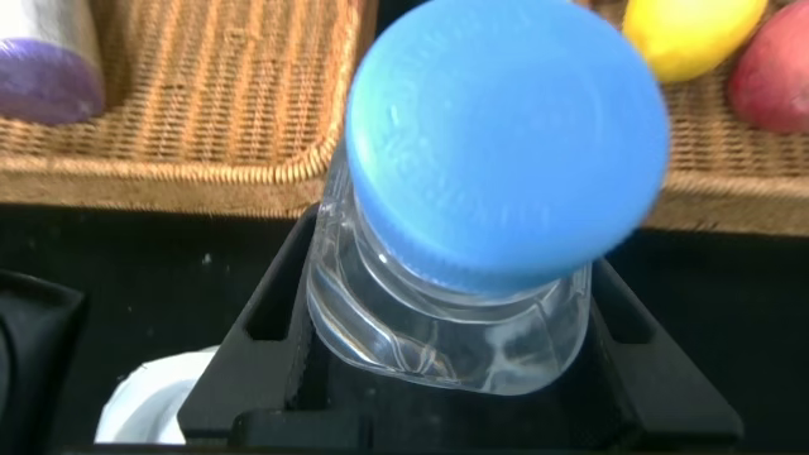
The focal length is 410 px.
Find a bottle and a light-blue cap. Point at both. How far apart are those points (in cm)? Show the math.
Bottle: at (498, 168), depth ≈ 5.8 cm
Light-blue cap: at (507, 121), depth ≈ 6.0 cm
Gap across the image ≈ 0.7 cm
Depth gap = 6.0 - 5.8 = 0.2 cm
Distance = sqrt(gap across the image^2 + depth gap^2) = sqrt(0.7^2 + 0.2^2) = 0.7 cm
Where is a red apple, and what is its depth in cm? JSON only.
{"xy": [771, 76], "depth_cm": 20.6}
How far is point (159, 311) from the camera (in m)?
0.237
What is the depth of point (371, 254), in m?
0.082
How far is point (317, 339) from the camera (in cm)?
9.7
